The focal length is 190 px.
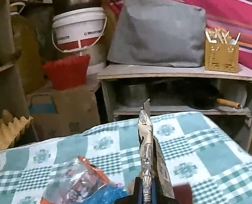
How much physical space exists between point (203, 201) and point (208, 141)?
17.3 cm

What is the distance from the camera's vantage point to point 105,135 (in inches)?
18.25

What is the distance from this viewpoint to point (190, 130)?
45.1 cm

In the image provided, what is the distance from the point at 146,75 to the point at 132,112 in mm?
214

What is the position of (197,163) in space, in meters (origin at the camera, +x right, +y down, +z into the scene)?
(0.139, 0.119, 0.338)

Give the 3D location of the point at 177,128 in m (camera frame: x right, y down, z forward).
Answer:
(0.131, 0.067, 0.466)

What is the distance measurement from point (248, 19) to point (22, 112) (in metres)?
1.327

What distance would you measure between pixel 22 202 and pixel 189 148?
0.367 m

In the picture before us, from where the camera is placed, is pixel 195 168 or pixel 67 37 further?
pixel 67 37

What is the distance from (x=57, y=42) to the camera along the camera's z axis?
3.204ft

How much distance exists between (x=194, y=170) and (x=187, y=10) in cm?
70.9

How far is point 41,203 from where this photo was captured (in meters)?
0.250

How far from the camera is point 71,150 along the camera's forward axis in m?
0.429

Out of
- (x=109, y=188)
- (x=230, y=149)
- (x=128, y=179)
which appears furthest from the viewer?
(x=230, y=149)

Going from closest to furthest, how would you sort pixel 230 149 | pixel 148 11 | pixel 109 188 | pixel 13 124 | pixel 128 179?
pixel 109 188 < pixel 128 179 < pixel 230 149 < pixel 13 124 < pixel 148 11

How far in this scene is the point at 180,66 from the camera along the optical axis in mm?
836

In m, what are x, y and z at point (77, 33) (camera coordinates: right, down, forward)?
(-0.255, -0.361, 0.916)

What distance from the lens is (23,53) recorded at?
805 mm

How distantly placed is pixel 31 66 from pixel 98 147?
2.224ft

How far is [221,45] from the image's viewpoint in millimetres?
728

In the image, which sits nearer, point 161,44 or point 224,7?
point 161,44

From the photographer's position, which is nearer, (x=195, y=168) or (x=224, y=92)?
(x=195, y=168)

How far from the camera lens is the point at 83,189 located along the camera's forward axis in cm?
26.6
